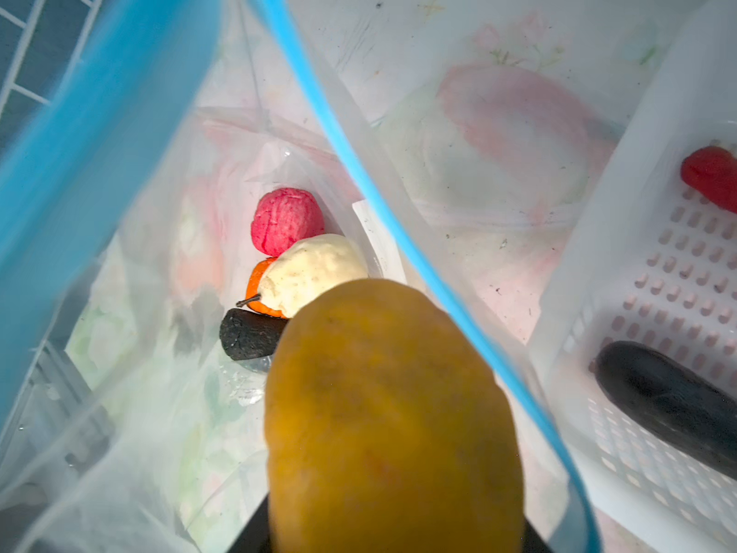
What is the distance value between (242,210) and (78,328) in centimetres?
34.7

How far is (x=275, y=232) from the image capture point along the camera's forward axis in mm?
276

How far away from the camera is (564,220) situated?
0.787ft

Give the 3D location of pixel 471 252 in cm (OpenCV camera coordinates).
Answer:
(9.0, -1.8, 26.5)

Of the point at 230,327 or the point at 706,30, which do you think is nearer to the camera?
the point at 706,30

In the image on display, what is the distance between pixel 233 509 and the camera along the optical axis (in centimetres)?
33.0

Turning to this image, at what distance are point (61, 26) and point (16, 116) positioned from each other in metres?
0.115

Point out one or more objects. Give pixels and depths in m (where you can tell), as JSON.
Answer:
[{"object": "yellow-orange fruit", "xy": [391, 416]}, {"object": "zip-top bag", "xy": [147, 431], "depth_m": 0.398}]

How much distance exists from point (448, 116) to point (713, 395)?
10.49 inches

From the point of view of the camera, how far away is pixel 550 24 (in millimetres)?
267

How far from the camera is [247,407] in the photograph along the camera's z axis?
1.118ft

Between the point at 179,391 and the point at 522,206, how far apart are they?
42.3cm

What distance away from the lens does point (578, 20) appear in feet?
0.846

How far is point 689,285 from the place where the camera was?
0.203 m

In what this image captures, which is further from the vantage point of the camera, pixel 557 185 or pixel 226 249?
pixel 226 249

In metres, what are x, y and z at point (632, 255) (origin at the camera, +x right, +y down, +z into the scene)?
(0.191, -0.014, 0.218)

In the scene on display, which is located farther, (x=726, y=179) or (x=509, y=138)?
(x=509, y=138)

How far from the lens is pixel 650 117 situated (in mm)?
142
